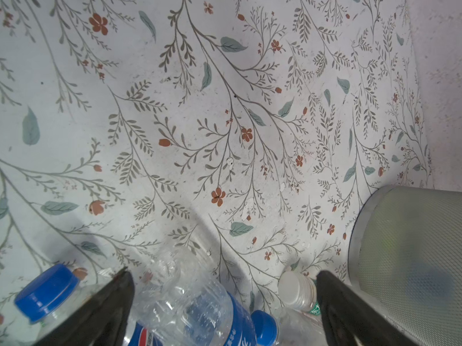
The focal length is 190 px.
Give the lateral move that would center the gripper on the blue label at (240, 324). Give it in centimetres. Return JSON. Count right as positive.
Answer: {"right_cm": 1.4}
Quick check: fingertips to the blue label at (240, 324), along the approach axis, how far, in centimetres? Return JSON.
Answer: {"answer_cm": 4.0}
